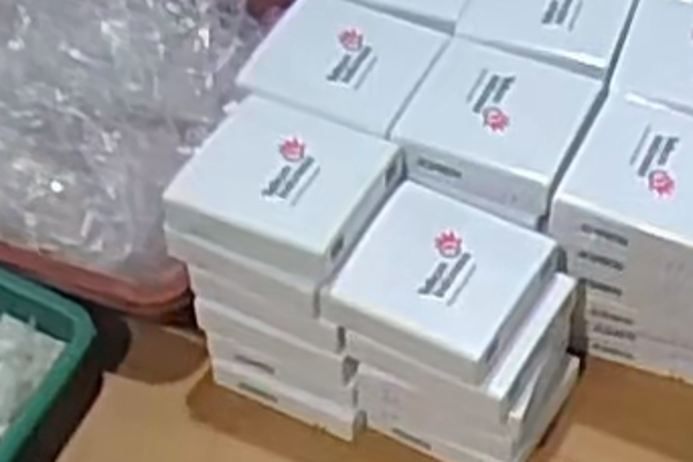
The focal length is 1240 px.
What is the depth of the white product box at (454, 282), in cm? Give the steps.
Edges: (356, 243), (525, 319)
Physical size ≈ 8.9 cm
Apparent size = √((525 - 356)² + (319 - 243)²) = 185 px
Depth = focal length × physical size / apparent size = 1240 × 8.9 / 185 = 59.7 cm
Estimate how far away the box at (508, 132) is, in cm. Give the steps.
Edges: (415, 90), (572, 155)
Physical size ≈ 8.6 cm
Apparent size = √((572 - 415)² + (155 - 90)²) = 170 px
Depth = focal length × physical size / apparent size = 1240 × 8.6 / 170 = 62.7 cm
